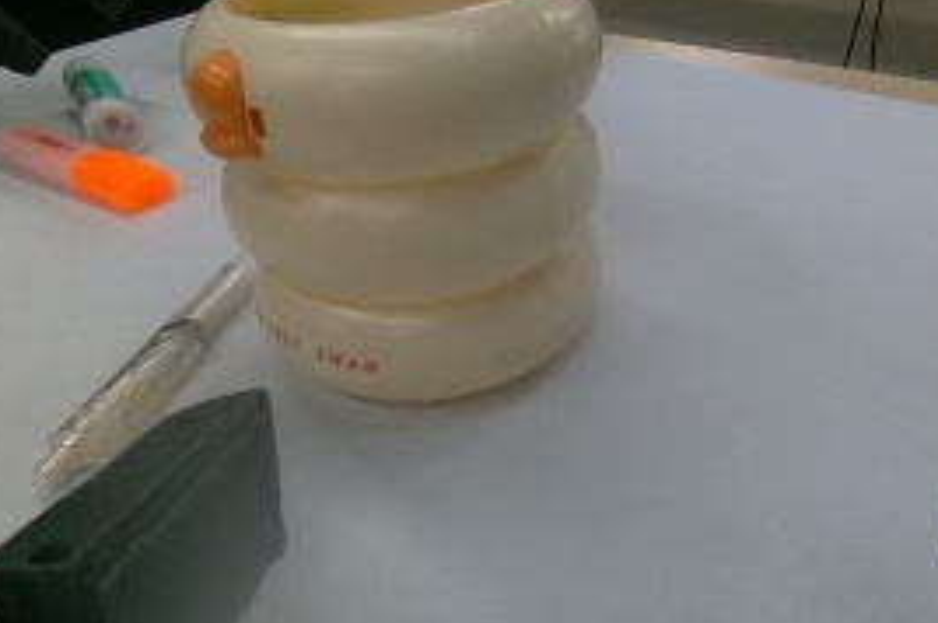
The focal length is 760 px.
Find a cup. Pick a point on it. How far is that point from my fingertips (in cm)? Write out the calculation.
Where the fingertips would meet: at (608, 414), depth ≈ 11.2 cm
Cup: at (404, 162), depth ≈ 16.3 cm
Forward = object depth − fingertip depth = 16.3 − 11.2 = 5.1 cm
Right of the fingertips ≈ -4.0 cm
Down from the fingertips ≈ -5.1 cm
Straight-line distance = √(forward² + right² + down²) = √(5.1² + (-4.0)² + (-5.1)²) = 8.2 cm
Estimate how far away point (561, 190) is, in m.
0.190
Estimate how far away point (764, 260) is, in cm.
26.1
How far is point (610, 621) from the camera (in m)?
0.155
